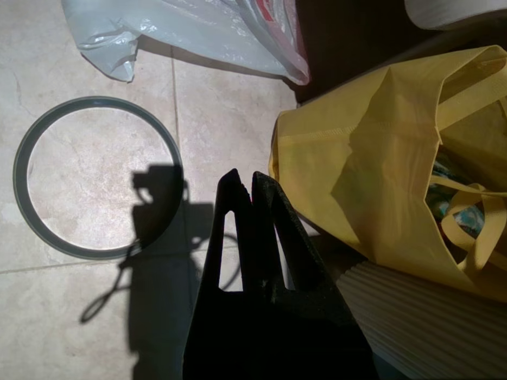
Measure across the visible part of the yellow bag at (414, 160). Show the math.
Real span ≈ 23.6 cm
Edges: (397, 63), (437, 282)
Span in pixels = √((437 - 397)² + (282 - 63)²) = 223 px
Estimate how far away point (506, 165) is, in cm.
36.1
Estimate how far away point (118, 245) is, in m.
0.570
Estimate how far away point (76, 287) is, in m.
0.558
